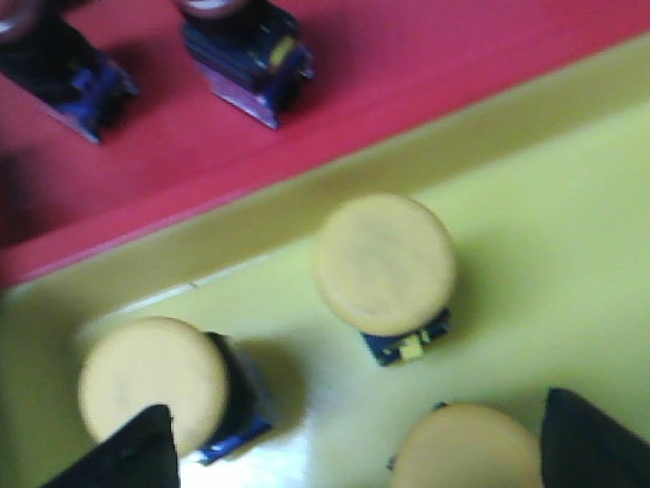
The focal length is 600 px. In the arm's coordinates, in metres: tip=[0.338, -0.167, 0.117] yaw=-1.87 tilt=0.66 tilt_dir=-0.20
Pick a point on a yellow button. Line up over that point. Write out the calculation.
Yellow button: pixel (385, 253)
Spot straight below the gripper: (389, 454)
Gap right in the image ≈ 0.004 m
Gap up in the image ≈ 0.049 m
Image right, in the arm's axes = (cos(yaw), sin(yaw)) = (cos(-1.87), sin(-1.87)) = (-0.295, -0.956)
Image up, in the arm's axes = (-sin(yaw), cos(yaw)) = (0.956, -0.295)
Move = gap right × image right + gap up × image up = 0.004 × (-0.295, -0.956) + 0.049 × (0.956, -0.295) = (0.046, -0.018) m
New position = tip + move = (0.338, -0.167) + (0.046, -0.018) = (0.384, -0.185) m
Distance to move = √(0.046² + (-0.018)²) = 0.049 m
Lined up already (within 0.02 m)? 0.049 ≥ 0.02, so no
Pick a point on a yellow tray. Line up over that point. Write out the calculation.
Yellow tray: pixel (585, 190)
Spot straight below the gripper: (389, 454)
Gap right in the image ≈ 0.079 m
Gap up in the image ≈ 0.097 m
Image right, in the arm's axes = (cos(yaw), sin(yaw)) = (cos(-1.87), sin(-1.87)) = (-0.295, -0.956)
Image up, in the arm's axes = (-sin(yaw), cos(yaw)) = (0.956, -0.295)
Move = gap right × image right + gap up × image up = 0.079 × (-0.295, -0.956) + 0.097 × (0.956, -0.295) = (0.069, -0.104) m
New position = tip + move = (0.338, -0.167) + (0.069, -0.104) = (0.407, -0.271) m
Distance to move = √(0.069² + (-0.104)²) = 0.125 m
Lined up already (within 0.02 m)? 0.125 ≥ 0.02, so no
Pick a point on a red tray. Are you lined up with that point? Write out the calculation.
Red tray: pixel (54, 201)
Spot straight below the gripper: (389, 454)
Gap right in the image ≈ -0.136 m
Gap up in the image ≈ 0.104 m
Image right, in the arm's axes = (cos(yaw), sin(yaw)) = (cos(-1.87), sin(-1.87)) = (-0.295, -0.956)
Image up, in the arm's axes = (-sin(yaw), cos(yaw)) = (0.956, -0.295)
Move = gap right × image right + gap up × image up = -0.136 × (-0.295, -0.956) + 0.104 × (0.956, -0.295) = (0.140, 0.099) m
New position = tip + move = (0.338, -0.167) + (0.140, 0.099) = (0.478, -0.068) m
Distance to move = √(0.140² + 0.099²) = 0.171 m
Lined up (within 0.02 m)? 0.171 ≥ 0.02, so no
